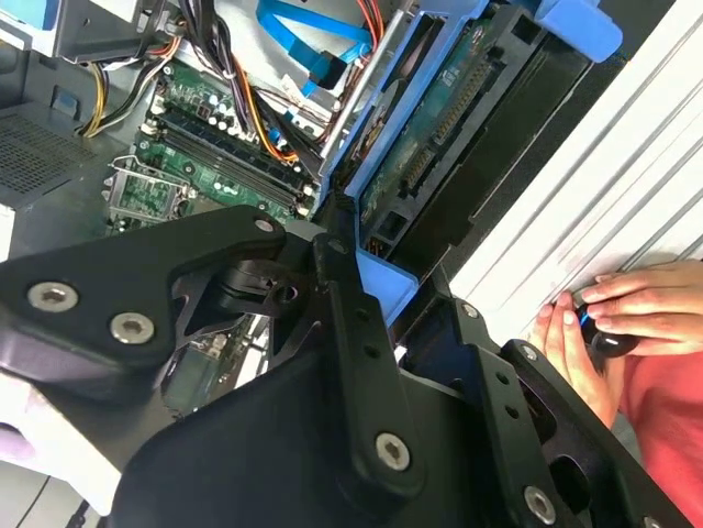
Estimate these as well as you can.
So how far away from us is pixel (540, 265) in this picture? Tell me briefly.
=> Close to 18.0 in.
Find the distance between pixel (391, 163) and the camera. Tell me briefly.
=> Its depth is about 5.3 in.
Could you work out the distance between pixel (148, 483) and pixel (664, 389)? Tell me briefly.
=> My estimate is 28.2 in.
From the camera, how far is pixel (577, 201)? Tell me briefly.
=> It's roughly 16.5 in from the lens.
